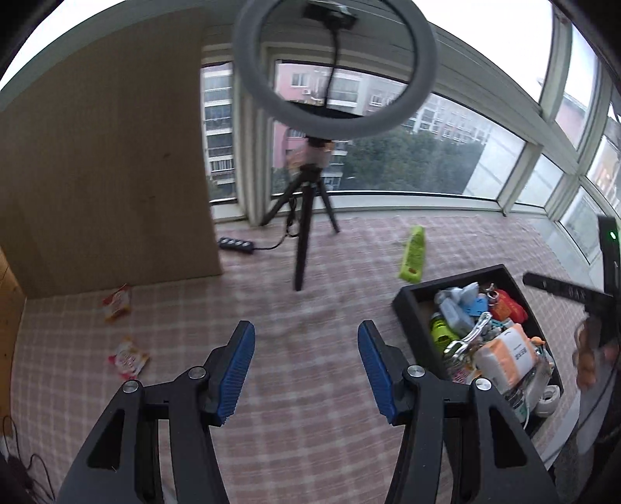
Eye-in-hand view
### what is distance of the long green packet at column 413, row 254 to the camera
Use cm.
Around 42 cm.

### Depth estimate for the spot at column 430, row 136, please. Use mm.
About 482 mm from the camera.

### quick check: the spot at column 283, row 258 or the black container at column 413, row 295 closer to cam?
It's the black container at column 413, row 295.

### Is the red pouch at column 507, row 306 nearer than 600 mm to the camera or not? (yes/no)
yes

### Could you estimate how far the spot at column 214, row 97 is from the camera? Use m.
About 0.34 m.

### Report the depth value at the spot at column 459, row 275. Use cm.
About 35 cm from the camera.

